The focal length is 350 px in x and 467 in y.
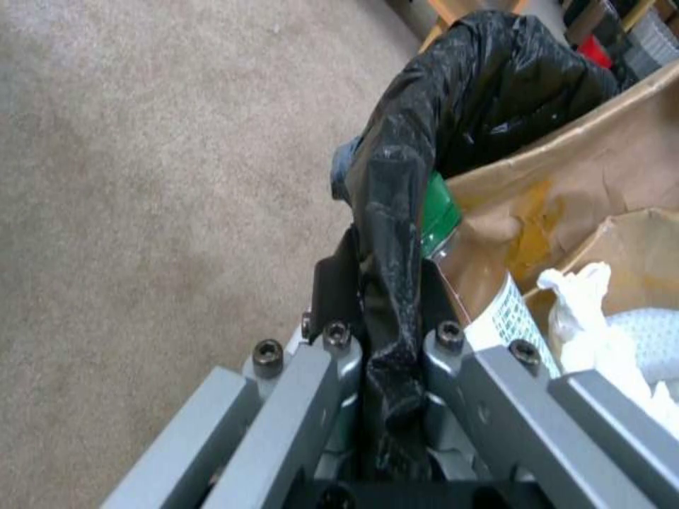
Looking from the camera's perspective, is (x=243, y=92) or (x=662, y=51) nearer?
(x=243, y=92)

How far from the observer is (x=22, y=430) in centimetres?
33.5

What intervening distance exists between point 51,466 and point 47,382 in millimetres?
64

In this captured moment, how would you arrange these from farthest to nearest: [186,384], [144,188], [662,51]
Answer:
[662,51] > [144,188] > [186,384]

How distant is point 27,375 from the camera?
0.352m

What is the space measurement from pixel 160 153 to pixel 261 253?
0.192 metres

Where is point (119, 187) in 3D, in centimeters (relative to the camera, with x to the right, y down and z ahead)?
(-30.3, -6.9, 47.4)

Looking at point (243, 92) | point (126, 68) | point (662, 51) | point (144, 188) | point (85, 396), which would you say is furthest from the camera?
point (662, 51)

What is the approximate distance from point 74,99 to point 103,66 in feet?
0.236

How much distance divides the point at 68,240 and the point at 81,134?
0.130 meters

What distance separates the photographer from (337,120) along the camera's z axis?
77.5 cm

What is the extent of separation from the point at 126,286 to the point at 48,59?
11.69 inches

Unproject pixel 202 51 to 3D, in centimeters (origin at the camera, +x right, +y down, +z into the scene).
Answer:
(-26.0, -29.0, 65.6)

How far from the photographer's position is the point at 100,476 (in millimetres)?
351

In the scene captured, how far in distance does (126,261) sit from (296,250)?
0.805 feet

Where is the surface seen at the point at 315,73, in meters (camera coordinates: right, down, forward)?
(-0.054, -0.316, 0.807)

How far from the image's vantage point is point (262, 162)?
62.0 cm

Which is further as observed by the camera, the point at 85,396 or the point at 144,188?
the point at 144,188

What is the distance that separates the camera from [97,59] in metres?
0.538

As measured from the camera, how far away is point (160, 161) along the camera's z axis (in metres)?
0.520

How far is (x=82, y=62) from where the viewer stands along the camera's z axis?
20.57 inches

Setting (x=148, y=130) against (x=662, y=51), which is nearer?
(x=148, y=130)

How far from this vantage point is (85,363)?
37.9 cm
